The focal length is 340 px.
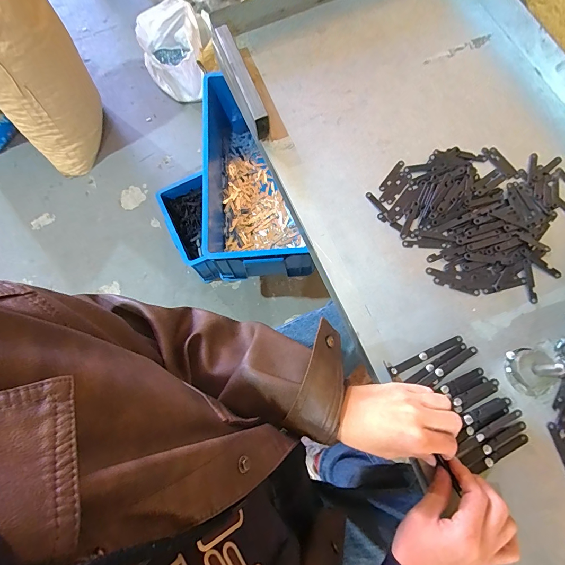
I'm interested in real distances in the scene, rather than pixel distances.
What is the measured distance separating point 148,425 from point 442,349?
1.004 feet

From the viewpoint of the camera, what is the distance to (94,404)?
186mm

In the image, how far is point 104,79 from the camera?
1.608 metres

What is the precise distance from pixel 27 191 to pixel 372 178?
1.597 meters

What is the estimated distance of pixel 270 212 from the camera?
1.094 meters

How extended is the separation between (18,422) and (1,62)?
1322mm

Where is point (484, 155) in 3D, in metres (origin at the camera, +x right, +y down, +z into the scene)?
(0.263, -0.165, 0.441)

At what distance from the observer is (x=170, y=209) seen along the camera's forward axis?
1146 mm

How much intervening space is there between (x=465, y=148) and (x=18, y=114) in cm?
143.7

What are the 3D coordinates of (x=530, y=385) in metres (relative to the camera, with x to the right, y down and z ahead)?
(0.259, 0.107, 0.354)

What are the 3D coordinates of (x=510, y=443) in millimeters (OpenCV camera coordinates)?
(230, 163, 342)

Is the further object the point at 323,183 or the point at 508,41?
the point at 508,41

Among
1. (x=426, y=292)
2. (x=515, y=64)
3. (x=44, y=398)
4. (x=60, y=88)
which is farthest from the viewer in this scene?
(x=60, y=88)

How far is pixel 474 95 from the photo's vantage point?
468 mm

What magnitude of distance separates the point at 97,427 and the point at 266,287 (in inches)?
42.57

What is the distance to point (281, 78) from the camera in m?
0.495

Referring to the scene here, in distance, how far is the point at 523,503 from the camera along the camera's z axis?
12.97 inches

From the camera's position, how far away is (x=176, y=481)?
19.0cm

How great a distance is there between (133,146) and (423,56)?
1.323 m

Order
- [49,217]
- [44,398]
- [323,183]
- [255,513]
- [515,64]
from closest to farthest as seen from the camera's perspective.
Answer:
1. [44,398]
2. [255,513]
3. [323,183]
4. [515,64]
5. [49,217]

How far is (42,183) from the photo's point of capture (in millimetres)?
1401

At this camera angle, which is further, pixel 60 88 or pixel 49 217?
pixel 49 217

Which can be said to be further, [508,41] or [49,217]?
[49,217]
